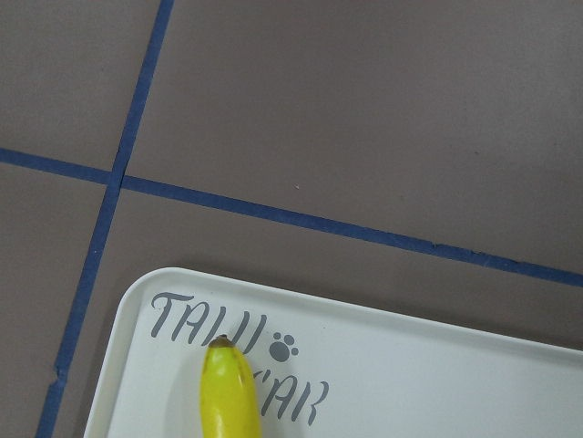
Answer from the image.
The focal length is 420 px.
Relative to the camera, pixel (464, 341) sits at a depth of 0.301 meters.
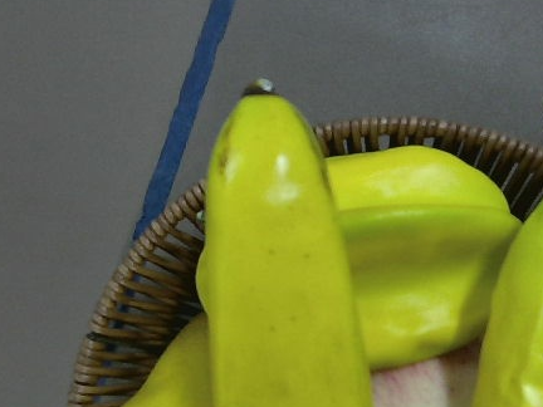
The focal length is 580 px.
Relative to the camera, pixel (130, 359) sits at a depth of 0.214 meters.
